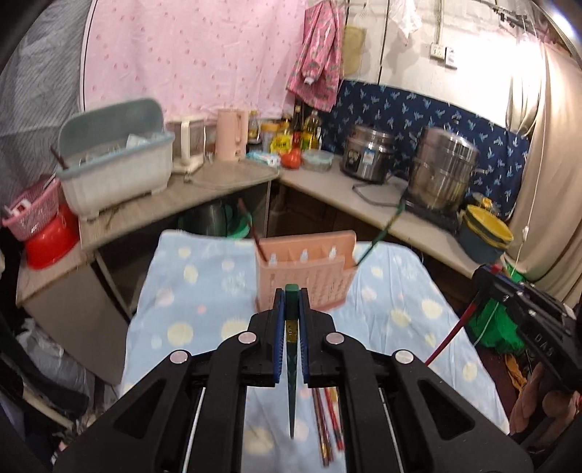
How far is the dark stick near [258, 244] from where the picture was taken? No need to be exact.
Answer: 0.36 meters.
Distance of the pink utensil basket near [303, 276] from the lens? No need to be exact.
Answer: 0.35 meters.
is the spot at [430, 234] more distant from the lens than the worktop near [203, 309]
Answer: Yes.
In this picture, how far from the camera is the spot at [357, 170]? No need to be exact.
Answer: 1.00 meters.
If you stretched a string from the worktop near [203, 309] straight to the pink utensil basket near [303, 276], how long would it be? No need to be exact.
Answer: 0.21 meters.
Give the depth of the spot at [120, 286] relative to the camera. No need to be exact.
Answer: 0.69 meters.
